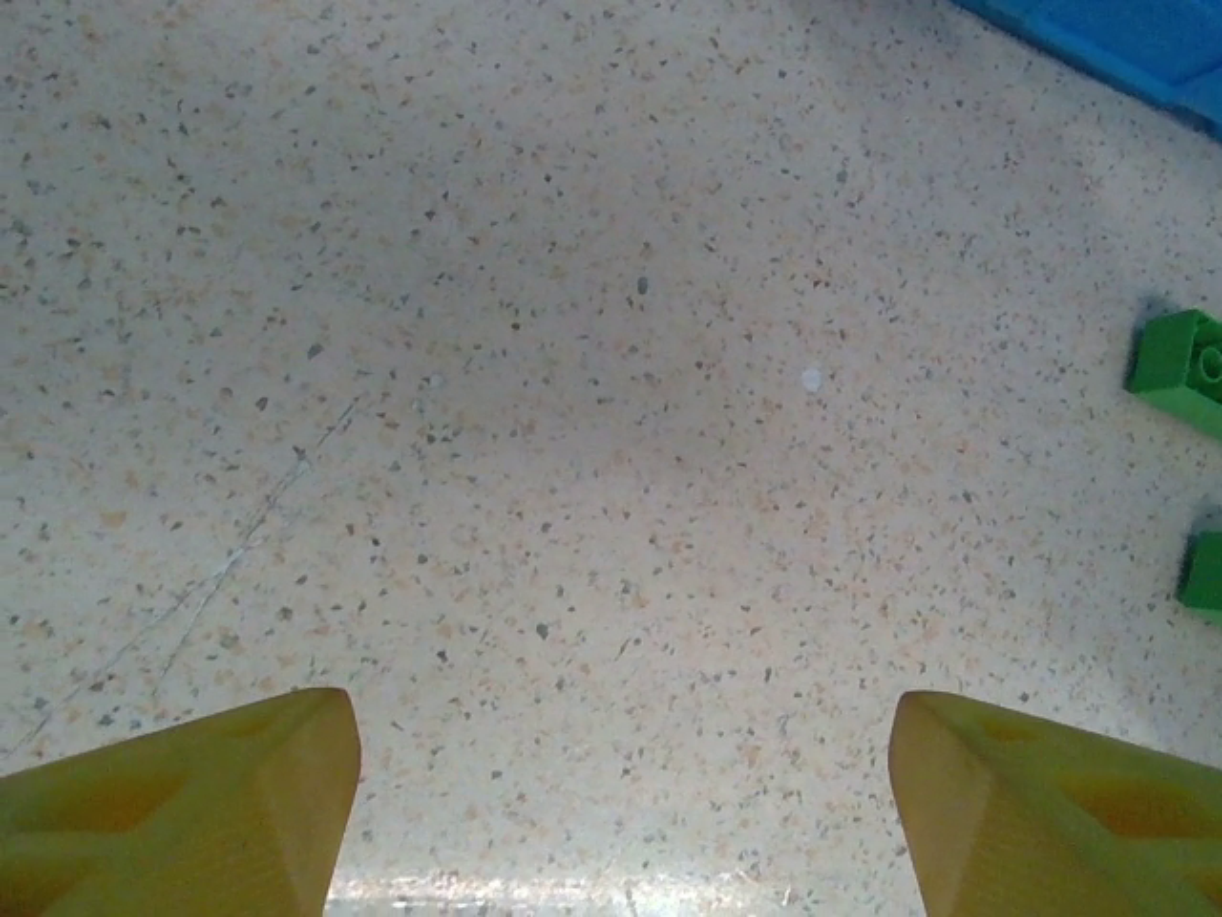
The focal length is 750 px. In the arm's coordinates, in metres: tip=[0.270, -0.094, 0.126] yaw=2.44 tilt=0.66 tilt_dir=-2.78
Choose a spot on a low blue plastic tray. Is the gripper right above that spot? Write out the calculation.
Low blue plastic tray: at (1156, 48)
Where the gripper would land: (471, 622)
Offset right in the picture ≈ 0.219 m
Offset up in the picture ≈ 0.187 m
Picture right, in the arm's axes = (cos(yaw), sin(yaw)) = (cos(2.44), sin(2.44)) = (-0.764, 0.645)
Picture up, in the arm's axes = (-sin(yaw), cos(yaw)) = (-0.645, -0.764)
Move = offset right · picture right + offset up · picture up = 0.219 · (-0.764, 0.645) + 0.187 · (-0.645, -0.764) = (-0.288, -0.002) m
Goal = tip + move = (0.270, -0.094) + (-0.288, -0.002) = (-0.018, -0.096) m
Length of the move = √((-0.288)² + (-0.002)²) = 0.288 m
Lined up (within 0.02 m)? 0.288 ≥ 0.02, so no
